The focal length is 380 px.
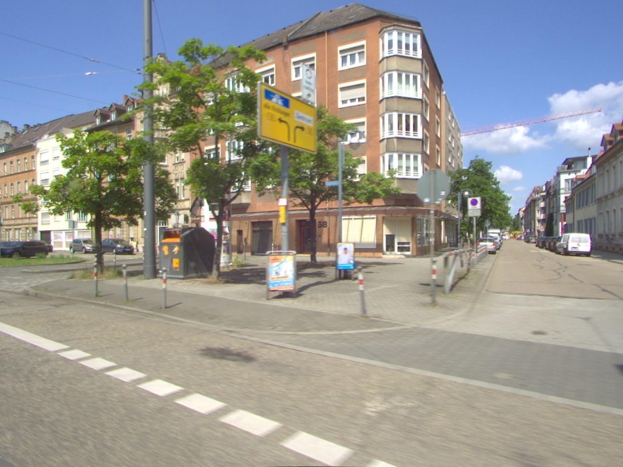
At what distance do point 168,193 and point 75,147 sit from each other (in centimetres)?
371

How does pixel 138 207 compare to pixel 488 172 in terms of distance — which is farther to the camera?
pixel 488 172

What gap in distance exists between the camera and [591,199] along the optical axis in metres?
42.2

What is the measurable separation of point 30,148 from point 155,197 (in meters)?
56.3

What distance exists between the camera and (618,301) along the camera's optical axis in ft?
29.7

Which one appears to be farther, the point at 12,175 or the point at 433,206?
the point at 12,175

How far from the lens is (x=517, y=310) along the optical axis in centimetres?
826

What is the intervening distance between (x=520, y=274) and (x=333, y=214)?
1367cm

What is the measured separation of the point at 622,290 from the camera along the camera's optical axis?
10709 mm

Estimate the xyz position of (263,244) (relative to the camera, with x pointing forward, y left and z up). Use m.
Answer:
(37.39, 4.72, -1.07)

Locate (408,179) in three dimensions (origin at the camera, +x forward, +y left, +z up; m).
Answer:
(26.51, -6.67, 3.58)

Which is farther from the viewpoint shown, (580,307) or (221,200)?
(221,200)

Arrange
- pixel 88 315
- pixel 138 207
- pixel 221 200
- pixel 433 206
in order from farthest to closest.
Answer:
pixel 138 207
pixel 221 200
pixel 433 206
pixel 88 315

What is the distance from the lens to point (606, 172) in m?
34.7

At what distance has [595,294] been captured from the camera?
1013 cm

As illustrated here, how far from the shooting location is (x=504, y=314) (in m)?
7.85

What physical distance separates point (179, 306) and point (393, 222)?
69.4ft

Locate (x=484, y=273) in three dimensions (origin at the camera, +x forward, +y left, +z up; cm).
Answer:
(1593, -721, -162)

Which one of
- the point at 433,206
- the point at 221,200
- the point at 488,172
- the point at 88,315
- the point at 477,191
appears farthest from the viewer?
the point at 488,172

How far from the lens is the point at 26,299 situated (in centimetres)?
1085

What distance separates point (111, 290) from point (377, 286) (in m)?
8.07

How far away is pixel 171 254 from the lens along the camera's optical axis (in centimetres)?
1333

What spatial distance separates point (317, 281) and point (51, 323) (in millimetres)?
7815
